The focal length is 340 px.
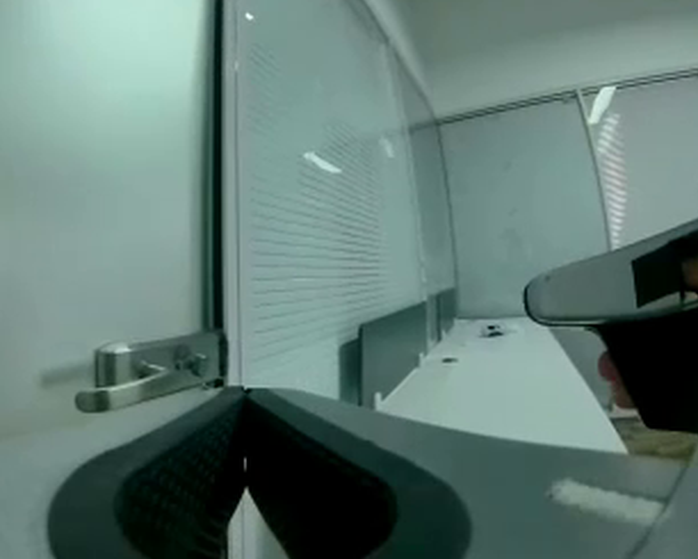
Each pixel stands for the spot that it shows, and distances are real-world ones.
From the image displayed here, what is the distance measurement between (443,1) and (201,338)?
10.669ft

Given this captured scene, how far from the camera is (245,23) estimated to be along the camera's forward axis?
50.2 centimetres

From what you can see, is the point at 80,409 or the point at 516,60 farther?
the point at 516,60

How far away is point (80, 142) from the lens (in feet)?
0.87

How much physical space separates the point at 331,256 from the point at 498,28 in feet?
8.80

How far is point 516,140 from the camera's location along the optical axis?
234.9 centimetres

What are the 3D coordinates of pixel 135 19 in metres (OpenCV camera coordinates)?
(-0.260, -0.344, 0.311)

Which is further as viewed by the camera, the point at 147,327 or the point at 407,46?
the point at 407,46

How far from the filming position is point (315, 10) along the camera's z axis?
81.3 cm

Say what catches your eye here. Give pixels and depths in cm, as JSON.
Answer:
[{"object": "handle", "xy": [147, 373], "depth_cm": 33.5}]

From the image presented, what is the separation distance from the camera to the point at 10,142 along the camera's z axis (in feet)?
0.64

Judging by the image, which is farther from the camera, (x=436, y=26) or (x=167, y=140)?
(x=436, y=26)

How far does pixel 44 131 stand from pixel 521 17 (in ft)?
10.44

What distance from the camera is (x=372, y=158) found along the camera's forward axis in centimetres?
109.3

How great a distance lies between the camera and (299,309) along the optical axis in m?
0.66

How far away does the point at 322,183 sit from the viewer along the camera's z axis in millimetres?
762

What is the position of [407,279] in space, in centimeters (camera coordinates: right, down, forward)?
(21.9, 0.1, 134.8)

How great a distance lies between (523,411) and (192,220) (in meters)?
0.88
